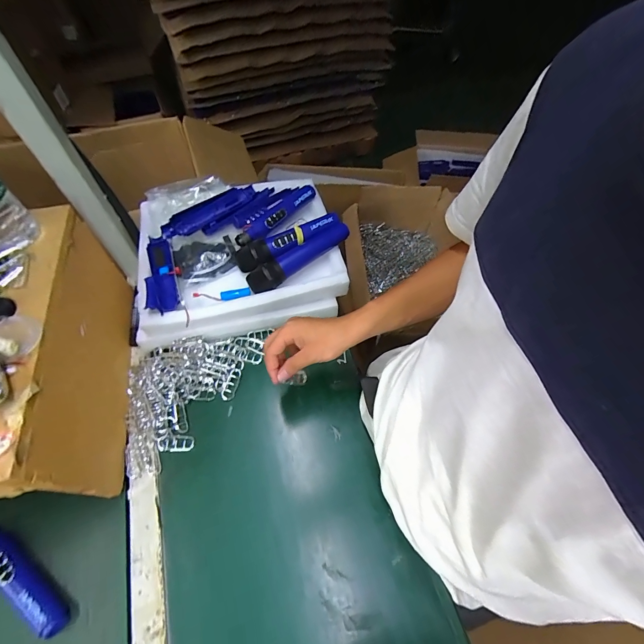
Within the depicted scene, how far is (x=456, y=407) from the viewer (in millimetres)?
280

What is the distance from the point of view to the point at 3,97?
400 mm

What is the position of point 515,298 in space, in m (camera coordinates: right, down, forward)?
(0.126, -0.015, 0.215)

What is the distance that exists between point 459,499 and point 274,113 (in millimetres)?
2005

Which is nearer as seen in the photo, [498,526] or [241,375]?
[498,526]

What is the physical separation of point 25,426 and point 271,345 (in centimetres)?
26.5

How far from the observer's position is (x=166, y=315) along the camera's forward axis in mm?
532

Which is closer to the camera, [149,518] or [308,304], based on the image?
[149,518]

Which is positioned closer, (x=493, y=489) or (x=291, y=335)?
(x=493, y=489)

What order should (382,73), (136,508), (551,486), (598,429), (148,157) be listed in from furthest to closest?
(382,73)
(148,157)
(136,508)
(551,486)
(598,429)

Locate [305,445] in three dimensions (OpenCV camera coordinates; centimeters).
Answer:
(-2.6, 19.9, 53.2)

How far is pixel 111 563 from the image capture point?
1.957ft

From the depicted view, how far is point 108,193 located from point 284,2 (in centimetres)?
163.7

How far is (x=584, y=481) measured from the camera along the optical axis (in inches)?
6.59

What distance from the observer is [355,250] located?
108.7cm

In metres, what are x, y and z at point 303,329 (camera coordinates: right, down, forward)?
(-0.023, 0.010, 0.426)

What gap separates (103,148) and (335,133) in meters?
1.399

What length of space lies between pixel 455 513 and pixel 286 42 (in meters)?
2.081

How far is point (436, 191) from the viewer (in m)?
1.050

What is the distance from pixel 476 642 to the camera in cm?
56.7

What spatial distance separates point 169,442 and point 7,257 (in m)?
0.334

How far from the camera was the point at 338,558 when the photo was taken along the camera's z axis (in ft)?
1.432

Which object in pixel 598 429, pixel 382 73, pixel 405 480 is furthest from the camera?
pixel 382 73
